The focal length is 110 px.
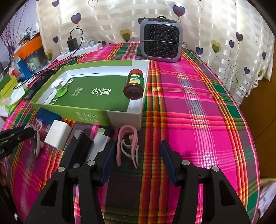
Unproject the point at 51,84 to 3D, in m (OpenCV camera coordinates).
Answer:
(-0.218, -0.080, 0.195)

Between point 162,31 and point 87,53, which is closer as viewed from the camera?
point 162,31

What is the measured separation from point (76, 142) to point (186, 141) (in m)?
0.13

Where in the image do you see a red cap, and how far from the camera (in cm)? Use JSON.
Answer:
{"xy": [136, 71], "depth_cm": 17.5}

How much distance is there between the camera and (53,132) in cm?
11.6

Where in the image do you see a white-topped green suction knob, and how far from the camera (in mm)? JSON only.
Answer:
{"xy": [59, 87], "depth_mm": 178}

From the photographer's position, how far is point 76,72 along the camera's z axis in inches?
9.30

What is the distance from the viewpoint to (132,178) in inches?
3.99

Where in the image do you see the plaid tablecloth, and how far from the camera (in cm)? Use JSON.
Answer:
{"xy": [198, 107], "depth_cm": 16.2}

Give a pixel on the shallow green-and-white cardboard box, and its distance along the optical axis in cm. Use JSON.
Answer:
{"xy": [124, 115], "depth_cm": 11.7}

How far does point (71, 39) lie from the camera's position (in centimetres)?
35.2

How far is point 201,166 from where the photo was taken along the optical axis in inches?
4.04

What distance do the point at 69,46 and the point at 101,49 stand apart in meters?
0.18

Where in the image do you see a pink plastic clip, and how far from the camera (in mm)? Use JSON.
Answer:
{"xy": [128, 146], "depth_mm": 120}

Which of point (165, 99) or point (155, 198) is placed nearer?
point (155, 198)

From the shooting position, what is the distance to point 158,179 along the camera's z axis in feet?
0.33

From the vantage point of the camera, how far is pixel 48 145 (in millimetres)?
120

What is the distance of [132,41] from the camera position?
0.44 m

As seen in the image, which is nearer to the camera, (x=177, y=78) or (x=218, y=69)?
(x=177, y=78)

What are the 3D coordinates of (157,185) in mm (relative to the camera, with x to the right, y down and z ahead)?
(22, 75, 95)

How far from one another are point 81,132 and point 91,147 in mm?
22

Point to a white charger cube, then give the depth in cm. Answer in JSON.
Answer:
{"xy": [58, 135], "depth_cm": 11.3}

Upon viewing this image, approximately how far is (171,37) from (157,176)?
0.974 ft
